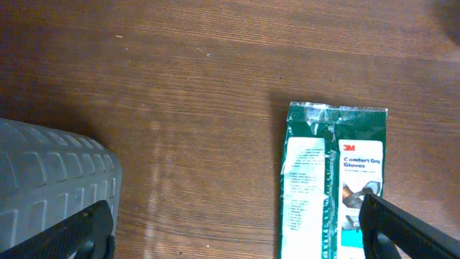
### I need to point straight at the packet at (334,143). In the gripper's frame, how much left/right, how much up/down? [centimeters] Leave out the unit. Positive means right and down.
(+13.5, +7.6)

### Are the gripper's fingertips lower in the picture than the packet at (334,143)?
yes

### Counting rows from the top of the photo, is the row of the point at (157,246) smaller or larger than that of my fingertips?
larger

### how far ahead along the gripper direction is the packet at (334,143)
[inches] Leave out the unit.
7.5

